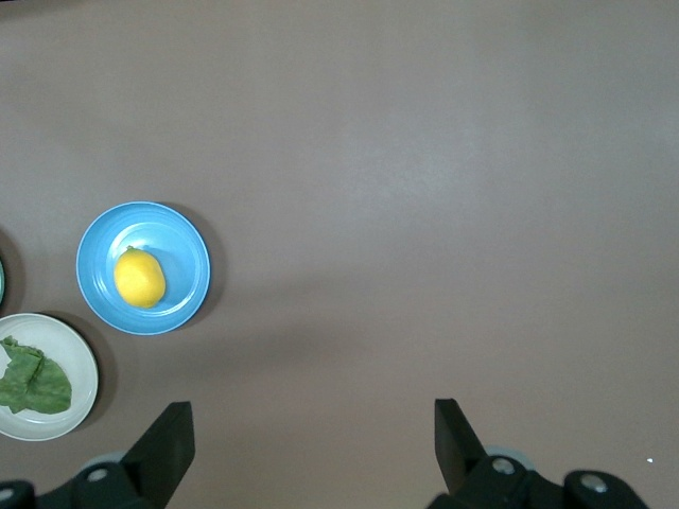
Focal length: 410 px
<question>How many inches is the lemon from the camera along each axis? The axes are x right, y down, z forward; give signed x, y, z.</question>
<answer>[-11.0, 1.2, 22.2]</answer>
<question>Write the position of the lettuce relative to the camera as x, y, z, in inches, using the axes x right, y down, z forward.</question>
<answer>[-18.7, 7.5, 24.7]</answer>
